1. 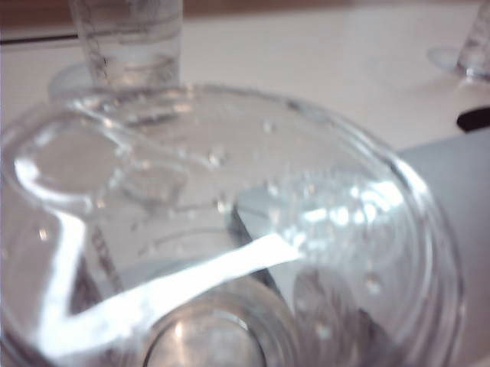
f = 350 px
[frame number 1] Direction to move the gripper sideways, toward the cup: left.
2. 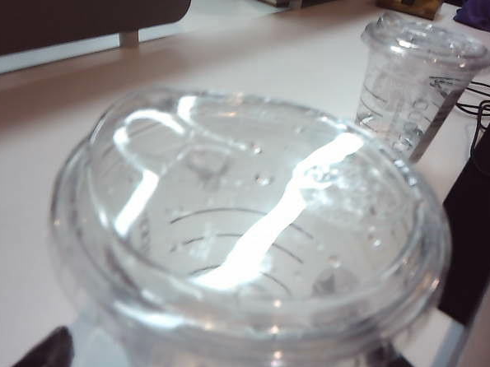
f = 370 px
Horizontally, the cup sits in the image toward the right.
